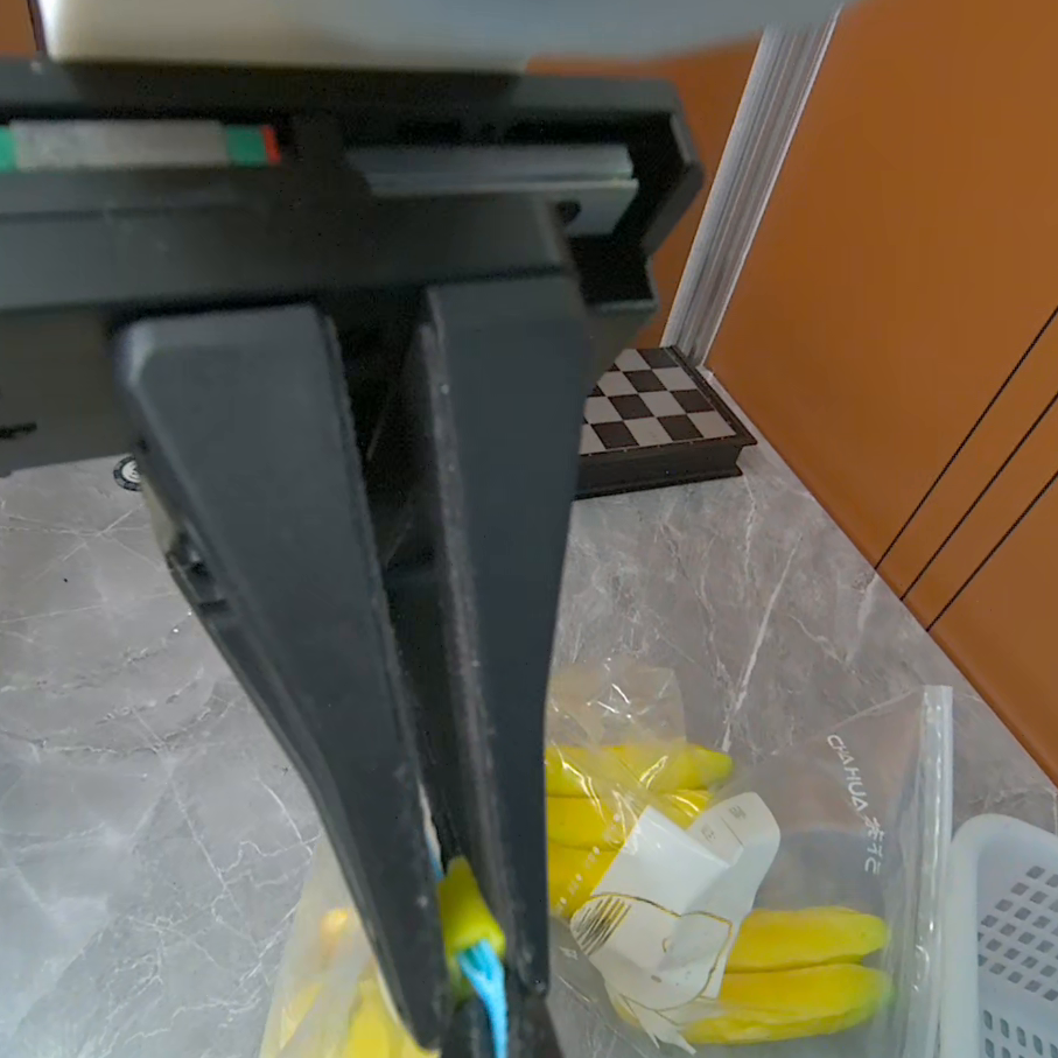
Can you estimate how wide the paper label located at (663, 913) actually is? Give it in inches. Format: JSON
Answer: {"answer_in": 2.5}
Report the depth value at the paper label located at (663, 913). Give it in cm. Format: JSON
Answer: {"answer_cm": 34.4}
